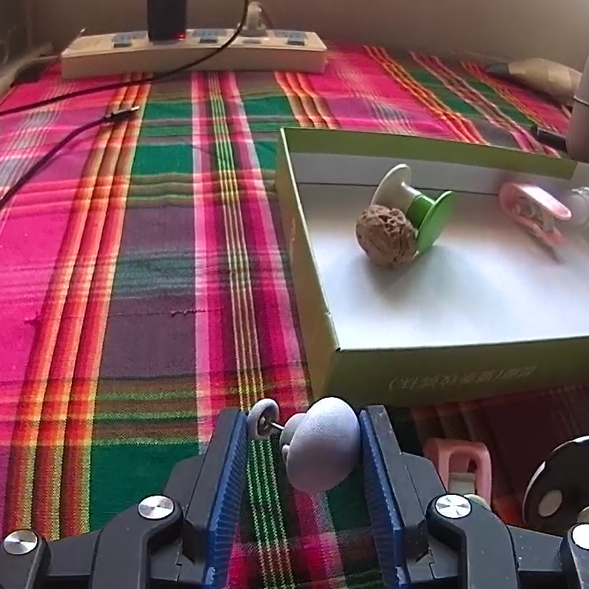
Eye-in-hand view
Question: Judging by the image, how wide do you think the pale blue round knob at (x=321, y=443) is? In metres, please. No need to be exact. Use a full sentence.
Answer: In reality, the pale blue round knob at (x=321, y=443) is 0.02m wide.

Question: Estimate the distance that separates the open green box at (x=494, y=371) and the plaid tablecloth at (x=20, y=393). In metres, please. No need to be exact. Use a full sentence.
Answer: A string stretched from the open green box at (x=494, y=371) to the plaid tablecloth at (x=20, y=393) would measure 0.17m.

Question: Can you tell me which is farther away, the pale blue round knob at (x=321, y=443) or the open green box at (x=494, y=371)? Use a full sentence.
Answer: Of the pale blue round knob at (x=321, y=443) and the open green box at (x=494, y=371), the one with the larger depth is the open green box.

